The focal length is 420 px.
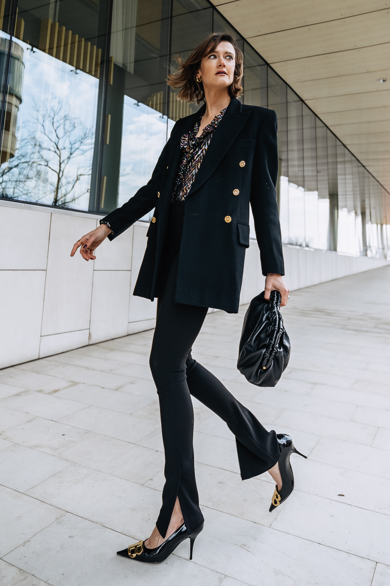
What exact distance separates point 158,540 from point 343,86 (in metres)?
9.97

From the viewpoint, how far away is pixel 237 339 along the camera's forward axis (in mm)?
4529

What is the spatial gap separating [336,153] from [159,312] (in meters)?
13.6

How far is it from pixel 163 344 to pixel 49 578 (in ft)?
2.20

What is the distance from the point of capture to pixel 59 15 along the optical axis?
3.80 m

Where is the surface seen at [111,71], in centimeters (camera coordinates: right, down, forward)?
(-90, -236, 441)

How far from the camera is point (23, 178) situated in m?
3.38

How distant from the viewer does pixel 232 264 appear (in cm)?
116

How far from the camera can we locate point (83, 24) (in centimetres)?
407

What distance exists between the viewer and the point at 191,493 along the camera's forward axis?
1.21 meters

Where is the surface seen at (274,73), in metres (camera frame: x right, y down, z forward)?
(1.63, -4.50, 8.52)

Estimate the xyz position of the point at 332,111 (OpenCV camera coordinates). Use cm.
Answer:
(353, -466, 1067)

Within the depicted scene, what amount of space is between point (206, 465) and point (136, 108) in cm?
420

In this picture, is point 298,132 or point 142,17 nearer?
point 142,17

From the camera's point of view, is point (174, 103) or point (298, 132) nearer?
point (174, 103)

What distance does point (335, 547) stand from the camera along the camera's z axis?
126cm

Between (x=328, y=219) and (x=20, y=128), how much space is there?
38.0 ft

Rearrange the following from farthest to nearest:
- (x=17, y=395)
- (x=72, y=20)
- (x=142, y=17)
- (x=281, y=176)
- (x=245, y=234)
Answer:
(x=281, y=176) → (x=142, y=17) → (x=72, y=20) → (x=17, y=395) → (x=245, y=234)

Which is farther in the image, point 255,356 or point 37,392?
point 37,392

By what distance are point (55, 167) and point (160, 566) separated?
11.0 ft

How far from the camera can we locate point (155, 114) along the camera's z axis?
5086mm

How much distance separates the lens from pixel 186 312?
119cm

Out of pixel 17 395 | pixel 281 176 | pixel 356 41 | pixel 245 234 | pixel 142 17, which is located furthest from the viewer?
pixel 281 176
